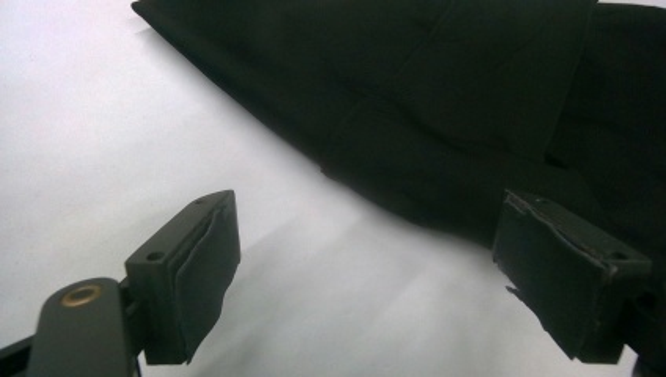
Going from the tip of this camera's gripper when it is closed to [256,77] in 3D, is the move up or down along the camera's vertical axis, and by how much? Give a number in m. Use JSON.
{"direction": "up", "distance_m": 0.056}

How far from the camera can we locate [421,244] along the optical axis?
0.430 ft

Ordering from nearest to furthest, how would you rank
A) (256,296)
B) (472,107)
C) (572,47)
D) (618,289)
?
(618,289)
(256,296)
(472,107)
(572,47)

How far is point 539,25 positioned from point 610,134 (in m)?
0.080

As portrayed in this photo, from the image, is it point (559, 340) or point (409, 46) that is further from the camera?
point (409, 46)

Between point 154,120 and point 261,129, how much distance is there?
0.046 m

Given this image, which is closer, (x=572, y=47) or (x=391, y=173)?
(x=391, y=173)

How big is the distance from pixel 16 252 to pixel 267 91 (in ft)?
0.341

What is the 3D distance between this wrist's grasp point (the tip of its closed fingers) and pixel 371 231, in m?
0.018

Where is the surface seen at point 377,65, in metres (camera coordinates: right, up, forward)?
(0.022, 0.062, 0.170)

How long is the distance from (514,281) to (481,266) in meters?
0.046

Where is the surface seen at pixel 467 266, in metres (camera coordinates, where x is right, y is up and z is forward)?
(0.051, -0.030, 0.130)

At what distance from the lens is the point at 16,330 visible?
101 millimetres

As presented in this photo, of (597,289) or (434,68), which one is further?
(434,68)

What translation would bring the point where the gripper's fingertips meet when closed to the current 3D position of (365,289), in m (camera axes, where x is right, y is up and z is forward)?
(0.002, -0.028, 0.008)

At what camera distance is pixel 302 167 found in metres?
0.136

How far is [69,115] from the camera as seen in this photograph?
139 millimetres

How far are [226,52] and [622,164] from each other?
7.40 inches

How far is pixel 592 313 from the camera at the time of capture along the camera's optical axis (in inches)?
2.45

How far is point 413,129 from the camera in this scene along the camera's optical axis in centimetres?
14.8

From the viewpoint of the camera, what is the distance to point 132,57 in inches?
6.22

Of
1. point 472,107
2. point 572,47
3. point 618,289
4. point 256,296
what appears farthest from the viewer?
point 572,47

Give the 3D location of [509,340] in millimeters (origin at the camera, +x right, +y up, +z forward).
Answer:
(62, -53, 119)

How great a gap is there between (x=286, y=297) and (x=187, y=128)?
0.082 meters

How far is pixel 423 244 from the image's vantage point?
0.131 meters

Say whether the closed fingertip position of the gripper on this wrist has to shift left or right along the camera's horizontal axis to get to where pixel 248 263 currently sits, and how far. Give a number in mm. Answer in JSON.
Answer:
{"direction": "left", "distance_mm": 39}

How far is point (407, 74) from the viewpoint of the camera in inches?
6.69
